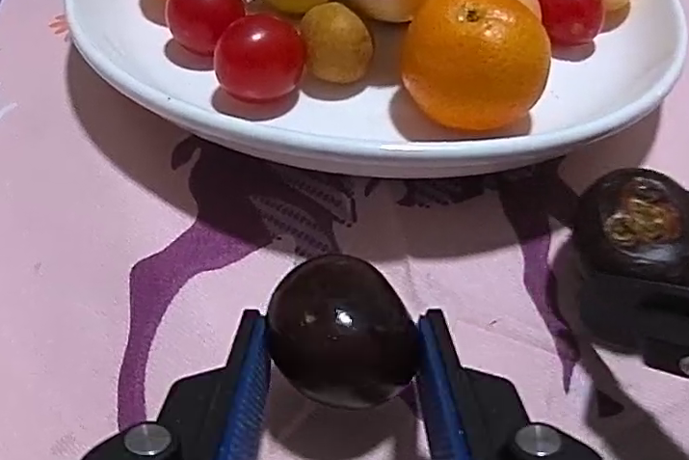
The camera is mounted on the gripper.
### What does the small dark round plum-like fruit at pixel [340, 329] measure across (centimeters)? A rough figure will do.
3 centimeters.

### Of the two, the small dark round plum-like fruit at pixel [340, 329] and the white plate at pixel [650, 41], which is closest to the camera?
The small dark round plum-like fruit.

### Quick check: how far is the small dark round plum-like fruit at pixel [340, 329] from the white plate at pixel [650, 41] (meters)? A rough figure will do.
0.18 meters.

